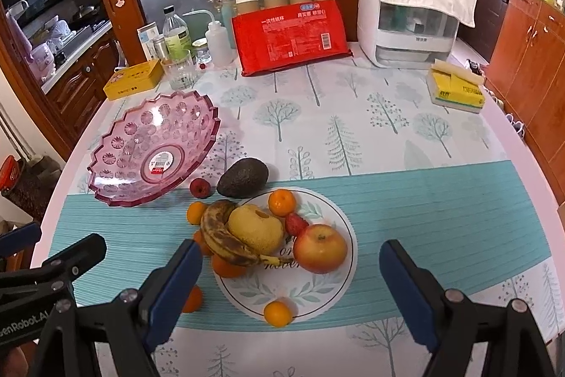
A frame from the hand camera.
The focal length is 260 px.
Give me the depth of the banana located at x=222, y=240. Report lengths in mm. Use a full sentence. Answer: From the lens, the banana located at x=222, y=240 is about 283 mm away.
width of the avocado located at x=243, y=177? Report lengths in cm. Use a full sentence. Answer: Edge to edge, the avocado located at x=243, y=177 spans 7.7 cm.
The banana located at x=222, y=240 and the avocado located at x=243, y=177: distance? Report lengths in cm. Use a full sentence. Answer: The distance separating the banana located at x=222, y=240 and the avocado located at x=243, y=177 is roughly 11.2 cm.
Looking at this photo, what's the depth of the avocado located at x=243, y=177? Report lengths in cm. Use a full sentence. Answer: The z-distance from the camera to the avocado located at x=243, y=177 is 37.0 cm.
